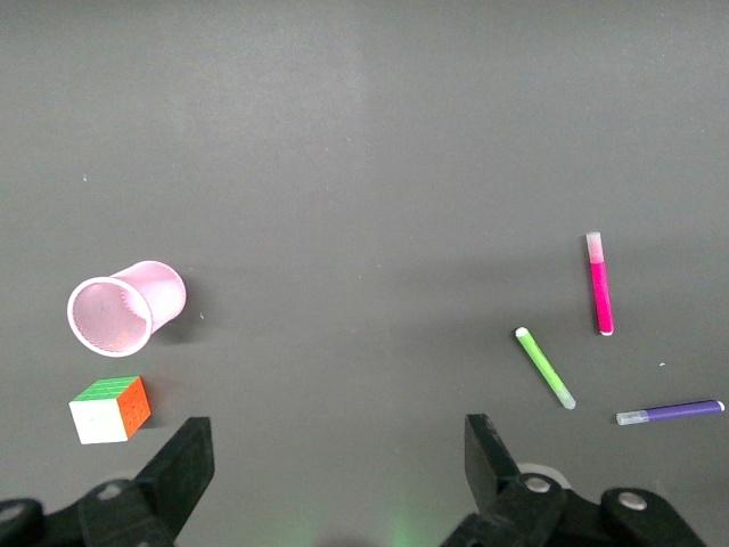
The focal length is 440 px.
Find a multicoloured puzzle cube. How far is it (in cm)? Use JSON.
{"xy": [112, 409], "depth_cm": 54.0}
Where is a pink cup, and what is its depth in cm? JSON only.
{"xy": [123, 308], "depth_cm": 55.2}
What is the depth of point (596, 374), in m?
0.57
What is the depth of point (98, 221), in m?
0.54
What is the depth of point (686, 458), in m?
0.59
